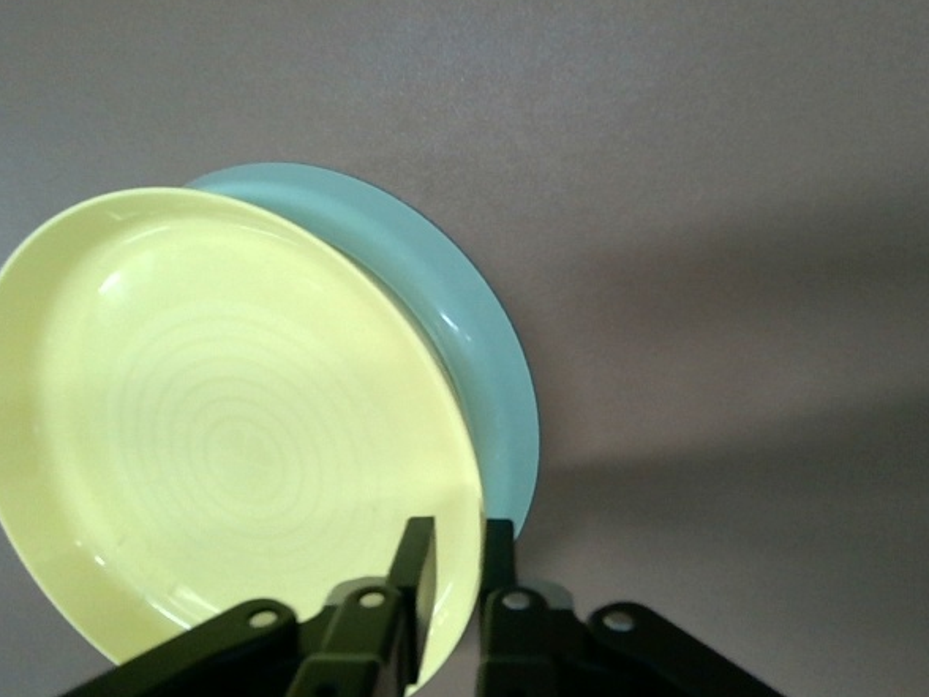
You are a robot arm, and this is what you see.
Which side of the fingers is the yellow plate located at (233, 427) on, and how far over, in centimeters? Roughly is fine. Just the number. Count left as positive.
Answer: +8
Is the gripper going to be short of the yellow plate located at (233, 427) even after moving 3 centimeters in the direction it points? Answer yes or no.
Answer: yes
